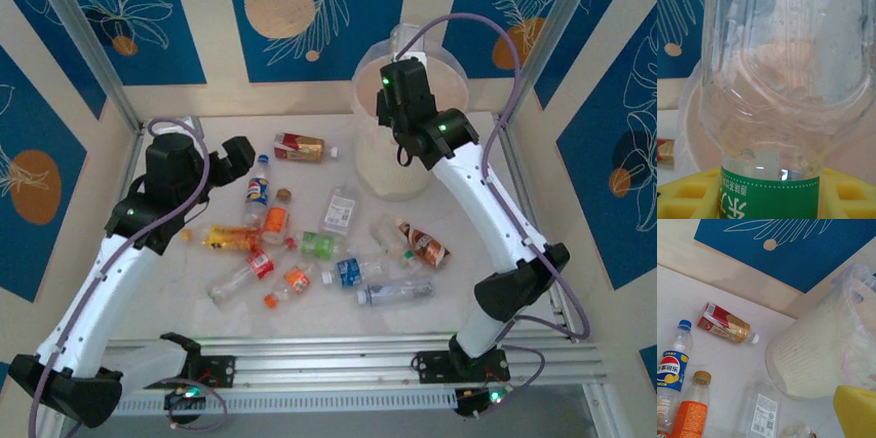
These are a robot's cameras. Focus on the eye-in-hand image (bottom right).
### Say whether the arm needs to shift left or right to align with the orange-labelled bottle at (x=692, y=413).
left

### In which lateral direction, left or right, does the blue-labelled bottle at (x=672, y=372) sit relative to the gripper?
left

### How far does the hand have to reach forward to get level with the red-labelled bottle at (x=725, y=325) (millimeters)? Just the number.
363

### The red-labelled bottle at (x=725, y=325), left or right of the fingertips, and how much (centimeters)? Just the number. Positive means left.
4.7

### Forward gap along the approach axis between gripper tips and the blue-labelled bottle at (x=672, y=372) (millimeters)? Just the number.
207

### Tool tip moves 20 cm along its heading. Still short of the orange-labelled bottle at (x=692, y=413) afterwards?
nope

